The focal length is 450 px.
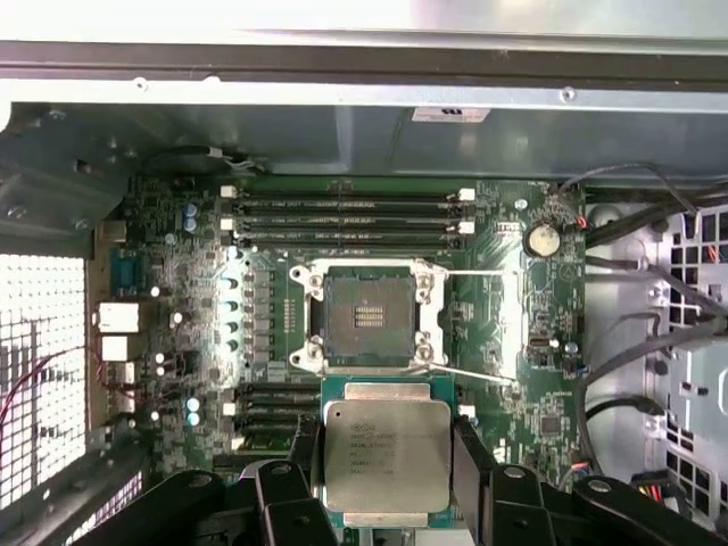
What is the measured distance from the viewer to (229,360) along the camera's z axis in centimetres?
29.6

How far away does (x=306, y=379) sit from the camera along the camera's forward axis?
0.30 metres

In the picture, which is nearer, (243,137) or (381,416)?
(381,416)

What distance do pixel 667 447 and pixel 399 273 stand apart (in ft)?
0.73

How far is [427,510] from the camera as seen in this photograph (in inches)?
5.79

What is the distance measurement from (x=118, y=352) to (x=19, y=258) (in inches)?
3.19

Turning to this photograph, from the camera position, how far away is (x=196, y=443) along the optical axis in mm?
296

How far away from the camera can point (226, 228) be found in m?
0.28

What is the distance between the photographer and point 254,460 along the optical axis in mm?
292

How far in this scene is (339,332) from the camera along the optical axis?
0.29 meters

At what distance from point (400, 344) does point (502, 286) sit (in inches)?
3.05

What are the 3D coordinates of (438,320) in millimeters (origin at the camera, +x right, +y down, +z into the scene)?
(49, 25, 289)

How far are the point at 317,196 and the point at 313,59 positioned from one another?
0.490 ft

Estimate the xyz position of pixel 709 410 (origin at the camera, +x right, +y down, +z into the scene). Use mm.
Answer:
(171, 63, 219)

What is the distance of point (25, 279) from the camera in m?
0.21

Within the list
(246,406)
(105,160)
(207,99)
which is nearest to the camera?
(207,99)

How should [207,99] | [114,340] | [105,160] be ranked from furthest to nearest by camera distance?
[114,340]
[105,160]
[207,99]

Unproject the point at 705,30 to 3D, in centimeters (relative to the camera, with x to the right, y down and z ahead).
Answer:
(11.5, -8.4, 15.0)

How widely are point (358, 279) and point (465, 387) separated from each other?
0.10m

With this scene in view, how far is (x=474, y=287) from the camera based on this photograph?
298 millimetres

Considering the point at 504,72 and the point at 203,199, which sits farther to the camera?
the point at 203,199

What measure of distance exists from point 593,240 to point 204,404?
0.28 metres
